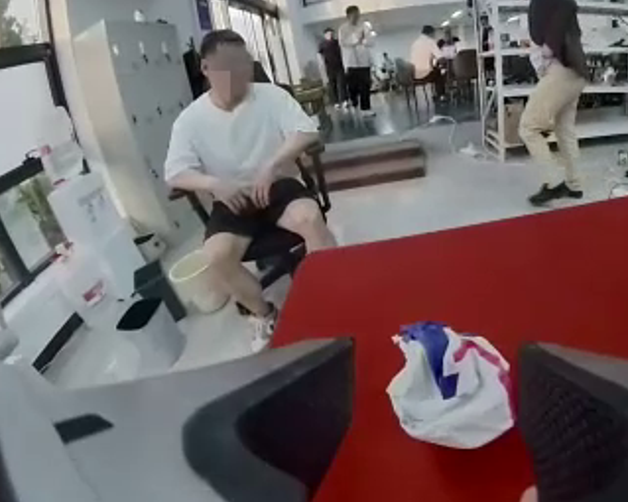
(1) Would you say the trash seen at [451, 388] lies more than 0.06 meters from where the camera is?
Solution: yes
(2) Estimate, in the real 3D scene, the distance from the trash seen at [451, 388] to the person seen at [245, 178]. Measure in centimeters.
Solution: 122.3 centimeters
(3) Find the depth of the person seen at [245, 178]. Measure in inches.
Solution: 49.1 inches
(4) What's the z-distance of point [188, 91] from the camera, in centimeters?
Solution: 271.5 centimeters
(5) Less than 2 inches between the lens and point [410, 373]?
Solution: no
